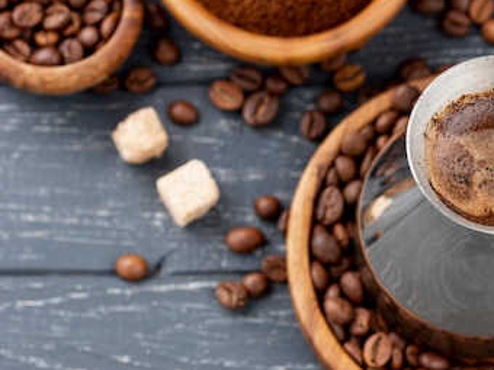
Q: Camera distance of the brown sugar cube at <188, 192>?
A: Roughly 53.7cm
Q: Camera distance of point <223, 173>?
A: Roughly 55.0cm
Q: Camera distance of point <114, 235>?
A: Roughly 54.8cm
Q: Camera distance of point <18, 267>?
A: Roughly 54.7cm
Q: Camera distance of point <125, 251>?
A: Roughly 54.7cm
